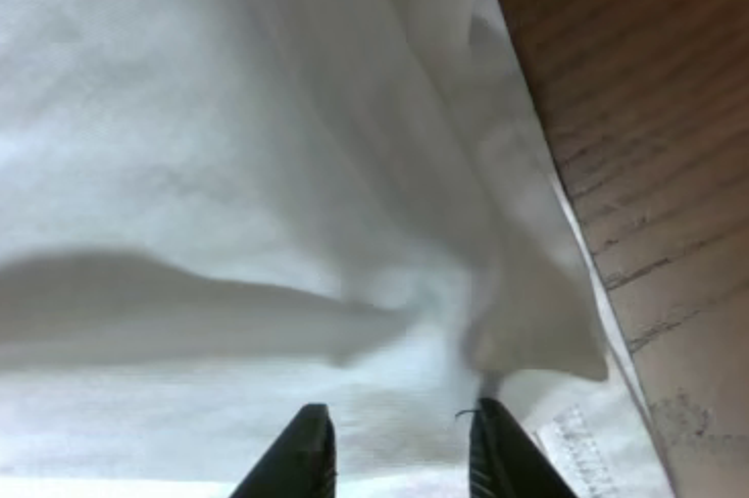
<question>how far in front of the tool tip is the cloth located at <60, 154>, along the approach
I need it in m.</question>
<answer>The cloth located at <60, 154> is 0.055 metres ahead.</answer>
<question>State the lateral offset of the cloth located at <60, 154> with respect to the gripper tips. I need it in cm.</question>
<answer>Best guess: 7.0 centimetres left.</answer>
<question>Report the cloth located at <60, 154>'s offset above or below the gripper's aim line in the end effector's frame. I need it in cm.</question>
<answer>Move the gripper 2.6 centimetres up.</answer>
